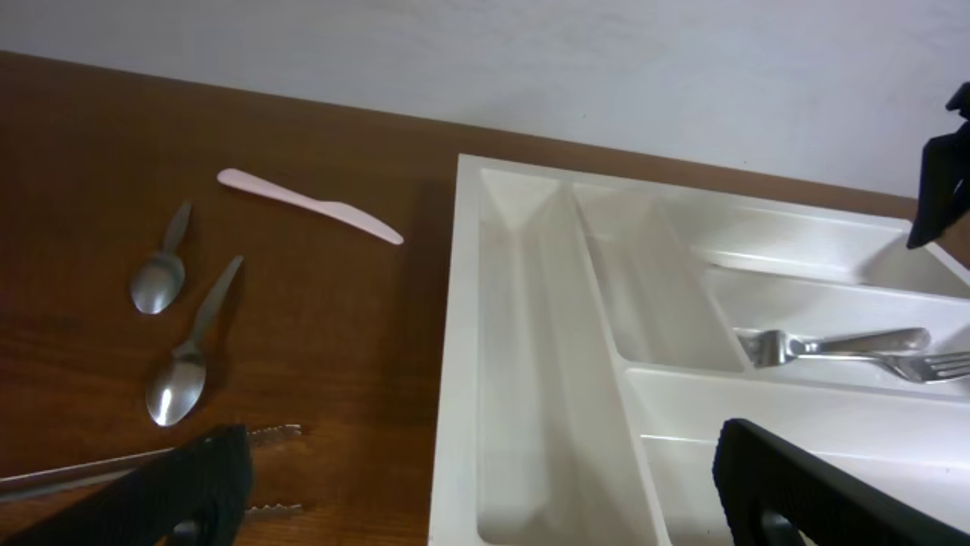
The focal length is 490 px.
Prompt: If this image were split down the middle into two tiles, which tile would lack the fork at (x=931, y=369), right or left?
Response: Left.

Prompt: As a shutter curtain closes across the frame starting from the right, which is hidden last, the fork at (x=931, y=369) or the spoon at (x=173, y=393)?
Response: The spoon.

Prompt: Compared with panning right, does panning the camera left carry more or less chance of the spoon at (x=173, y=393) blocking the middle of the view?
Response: More.

